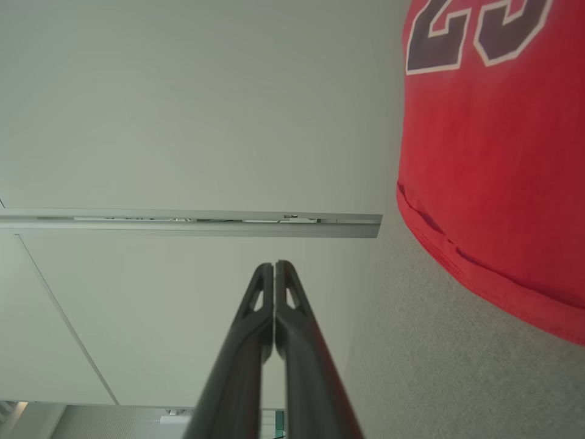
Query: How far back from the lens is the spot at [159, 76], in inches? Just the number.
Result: 23.9
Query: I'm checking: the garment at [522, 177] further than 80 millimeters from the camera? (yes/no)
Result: Yes
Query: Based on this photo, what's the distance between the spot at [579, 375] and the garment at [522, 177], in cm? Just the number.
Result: 10.7
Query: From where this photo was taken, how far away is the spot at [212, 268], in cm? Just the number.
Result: 87.2
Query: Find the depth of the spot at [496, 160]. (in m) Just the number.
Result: 0.150
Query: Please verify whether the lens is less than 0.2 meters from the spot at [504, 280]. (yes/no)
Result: Yes
